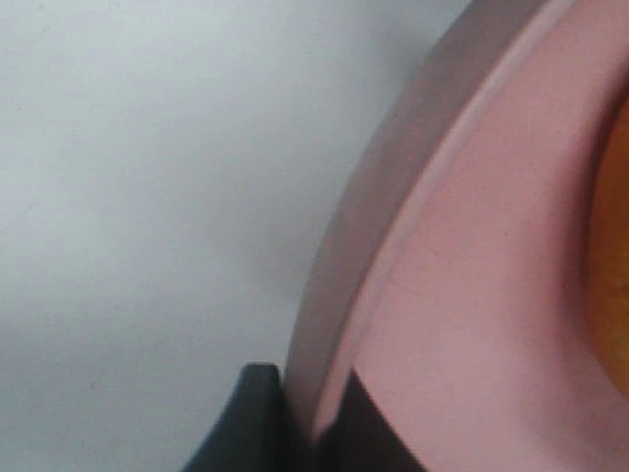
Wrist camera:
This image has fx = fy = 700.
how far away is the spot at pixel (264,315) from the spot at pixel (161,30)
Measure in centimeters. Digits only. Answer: 11.0
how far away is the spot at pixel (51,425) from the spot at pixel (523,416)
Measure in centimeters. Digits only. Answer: 15.8
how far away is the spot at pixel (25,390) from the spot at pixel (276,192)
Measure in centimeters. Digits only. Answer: 10.7
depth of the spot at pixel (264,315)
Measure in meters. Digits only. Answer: 0.265
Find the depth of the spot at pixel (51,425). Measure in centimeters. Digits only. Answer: 23.2
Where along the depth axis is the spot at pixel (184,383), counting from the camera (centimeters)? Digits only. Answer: 25.5
